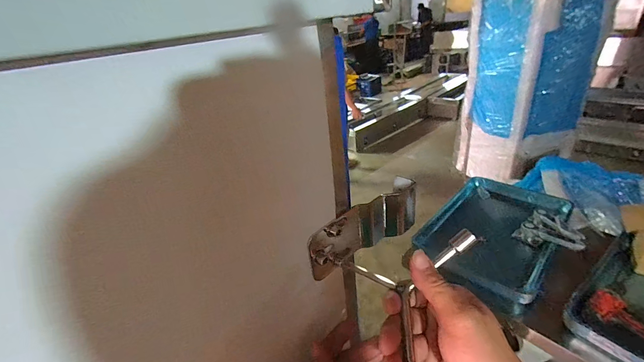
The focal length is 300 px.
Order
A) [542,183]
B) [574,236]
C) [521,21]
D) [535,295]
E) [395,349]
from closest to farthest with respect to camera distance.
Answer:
[395,349]
[535,295]
[574,236]
[542,183]
[521,21]

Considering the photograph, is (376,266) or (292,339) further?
(376,266)

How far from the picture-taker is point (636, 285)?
0.857 m

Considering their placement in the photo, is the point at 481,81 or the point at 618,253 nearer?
the point at 618,253

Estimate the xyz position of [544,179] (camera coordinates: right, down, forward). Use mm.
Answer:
(1065, -5, 1413)

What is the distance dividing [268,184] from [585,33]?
244.1 centimetres

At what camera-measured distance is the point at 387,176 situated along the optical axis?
2.884 meters

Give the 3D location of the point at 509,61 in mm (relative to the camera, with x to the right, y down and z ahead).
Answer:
(1247, -791, 1960)

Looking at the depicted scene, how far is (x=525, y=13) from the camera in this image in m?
1.772

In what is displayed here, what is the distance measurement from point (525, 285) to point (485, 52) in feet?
5.877

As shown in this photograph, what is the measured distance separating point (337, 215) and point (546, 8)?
6.942 feet

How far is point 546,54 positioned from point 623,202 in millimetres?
979

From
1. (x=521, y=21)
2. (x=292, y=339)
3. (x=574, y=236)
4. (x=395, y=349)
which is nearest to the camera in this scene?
(x=395, y=349)

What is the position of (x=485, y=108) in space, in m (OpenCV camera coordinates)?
(1.222, -0.543, 2.208)

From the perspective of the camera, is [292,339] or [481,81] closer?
[292,339]

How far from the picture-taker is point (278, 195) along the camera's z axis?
10.67 inches

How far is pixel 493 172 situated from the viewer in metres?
2.322

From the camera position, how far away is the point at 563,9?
5.500ft

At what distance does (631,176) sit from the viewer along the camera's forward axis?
1423 millimetres

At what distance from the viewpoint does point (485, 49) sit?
6.834 ft

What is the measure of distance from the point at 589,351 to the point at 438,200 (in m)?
1.967

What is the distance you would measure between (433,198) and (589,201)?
50.49 inches

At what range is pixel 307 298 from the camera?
0.942ft
